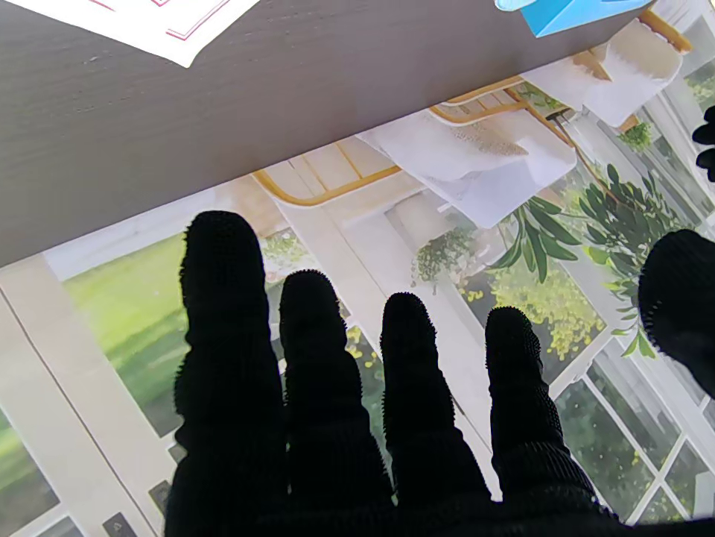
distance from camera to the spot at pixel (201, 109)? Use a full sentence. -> Along the camera's viewing axis, the spot at pixel (201, 109) is 13.1in out.
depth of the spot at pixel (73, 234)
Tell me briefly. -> The scene depth at the spot at pixel (73, 234) is 17.0in.
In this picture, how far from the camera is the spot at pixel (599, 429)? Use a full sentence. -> The camera is separated from the spot at pixel (599, 429) by 19.3in.
